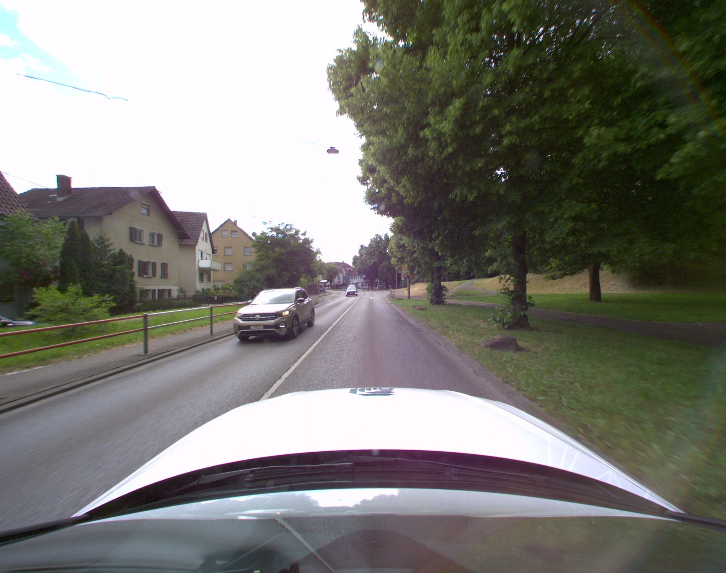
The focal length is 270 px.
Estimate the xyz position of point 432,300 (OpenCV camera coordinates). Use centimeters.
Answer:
(441, 109, 1870)

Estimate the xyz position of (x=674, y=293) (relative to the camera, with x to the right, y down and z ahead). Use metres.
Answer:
(22.74, 0.64, 20.13)

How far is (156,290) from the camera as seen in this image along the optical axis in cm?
2402

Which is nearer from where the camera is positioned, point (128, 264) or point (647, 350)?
point (647, 350)

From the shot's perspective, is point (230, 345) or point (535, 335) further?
point (230, 345)

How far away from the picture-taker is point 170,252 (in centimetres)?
2583

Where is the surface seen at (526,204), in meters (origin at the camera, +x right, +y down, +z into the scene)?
(3.49, -1.75, 5.97)

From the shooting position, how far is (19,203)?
1536 centimetres

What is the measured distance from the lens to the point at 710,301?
15.4 metres

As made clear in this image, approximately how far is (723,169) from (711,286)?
95.7 feet

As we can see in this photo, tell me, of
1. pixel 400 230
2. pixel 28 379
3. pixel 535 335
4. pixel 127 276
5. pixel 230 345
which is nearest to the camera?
pixel 28 379

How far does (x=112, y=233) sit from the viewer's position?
790 inches

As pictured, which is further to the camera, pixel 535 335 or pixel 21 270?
pixel 21 270

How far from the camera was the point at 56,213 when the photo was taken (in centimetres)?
1910

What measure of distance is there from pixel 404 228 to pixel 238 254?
1586 inches

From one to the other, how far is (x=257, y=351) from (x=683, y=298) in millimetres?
24929

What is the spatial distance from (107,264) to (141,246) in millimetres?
6340

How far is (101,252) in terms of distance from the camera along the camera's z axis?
17.2 m

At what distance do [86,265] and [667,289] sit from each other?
42.8 metres

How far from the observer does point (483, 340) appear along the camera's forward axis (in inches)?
234

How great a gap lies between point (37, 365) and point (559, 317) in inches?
619

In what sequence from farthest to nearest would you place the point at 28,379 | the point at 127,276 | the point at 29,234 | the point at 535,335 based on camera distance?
the point at 127,276
the point at 29,234
the point at 535,335
the point at 28,379

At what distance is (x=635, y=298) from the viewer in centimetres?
1907
